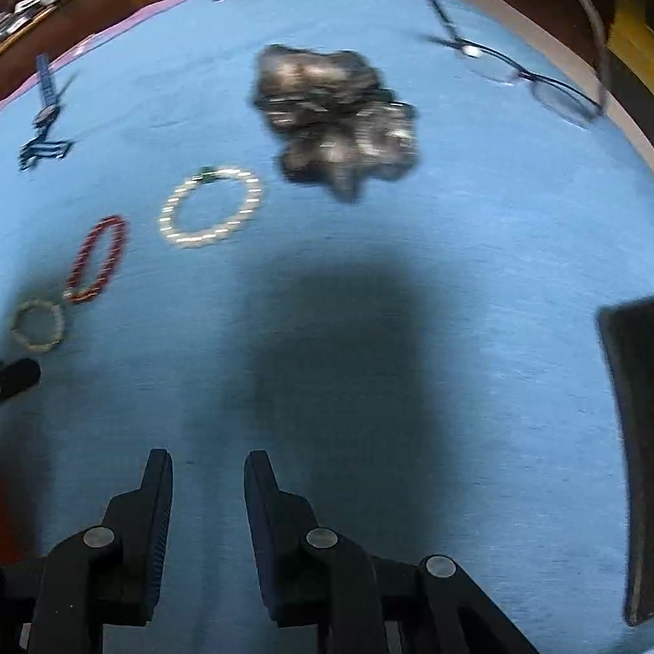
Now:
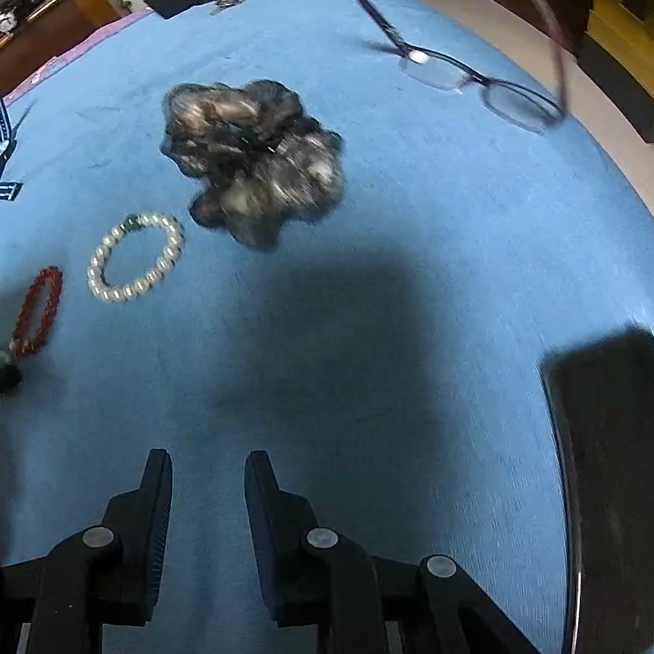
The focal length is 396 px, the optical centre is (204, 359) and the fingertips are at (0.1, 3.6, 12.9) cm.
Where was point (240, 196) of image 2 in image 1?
[331, 149]
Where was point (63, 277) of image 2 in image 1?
[128, 226]
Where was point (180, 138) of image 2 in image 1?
[270, 94]
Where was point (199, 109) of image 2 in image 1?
[289, 68]
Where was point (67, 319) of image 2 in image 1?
[134, 265]
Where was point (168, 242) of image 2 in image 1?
[248, 192]
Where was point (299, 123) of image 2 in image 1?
[380, 93]
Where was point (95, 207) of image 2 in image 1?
[161, 161]
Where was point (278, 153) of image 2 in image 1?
[362, 116]
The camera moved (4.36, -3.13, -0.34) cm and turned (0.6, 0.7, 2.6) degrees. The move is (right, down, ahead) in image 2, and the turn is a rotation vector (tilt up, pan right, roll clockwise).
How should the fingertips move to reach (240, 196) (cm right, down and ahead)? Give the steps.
Match in image 1: (331, 149)
Lens distortion: too large to triangulate
Depth by eye ≈ 18.8 cm
Right of the camera ≈ 1.8 cm
Down from the camera ≈ -8.3 cm
Offset = (right, down, depth) − fingertips = (1.8, -8.3, 18.8) − (0.1, 3.6, 12.9) = (1.7, -11.9, 5.9) cm
Would the fingertips close on that exact spot? no
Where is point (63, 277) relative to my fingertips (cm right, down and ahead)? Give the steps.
Match in image 1: (128, 226)
Lens distortion: too large to triangulate
Depth by eye ≈ 28.7 cm
Right of the camera ≈ -10.9 cm
Down from the camera ≈ -6.4 cm
Offset = (right, down, depth) − fingertips = (-10.9, -6.4, 28.7) − (0.1, 3.6, 12.9) = (-11.0, -10.0, 15.8) cm
Would the fingertips close on that exact spot? no
